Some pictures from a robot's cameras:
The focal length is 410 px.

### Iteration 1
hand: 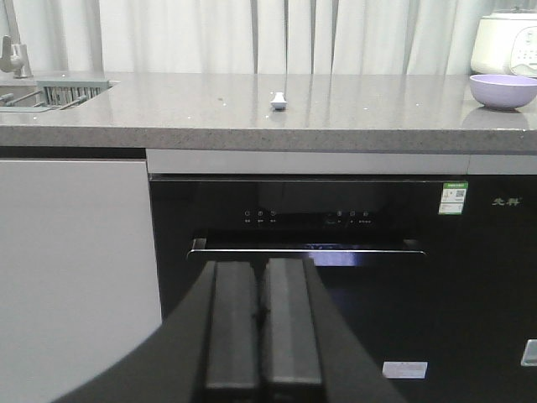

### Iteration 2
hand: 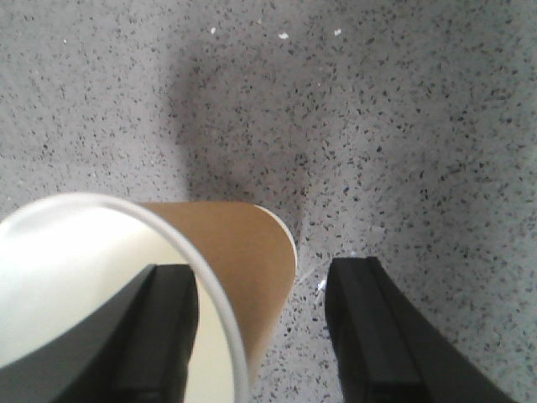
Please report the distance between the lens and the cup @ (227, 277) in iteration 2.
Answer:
Around 11.0 centimetres.
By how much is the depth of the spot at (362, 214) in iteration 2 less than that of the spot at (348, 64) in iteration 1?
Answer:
109.3 centimetres.
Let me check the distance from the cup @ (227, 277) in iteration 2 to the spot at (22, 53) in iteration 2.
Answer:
Around 23.9 centimetres.
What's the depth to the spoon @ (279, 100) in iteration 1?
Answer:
Around 85.2 centimetres.
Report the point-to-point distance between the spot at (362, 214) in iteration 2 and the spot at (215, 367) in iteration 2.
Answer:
Around 10.9 centimetres.
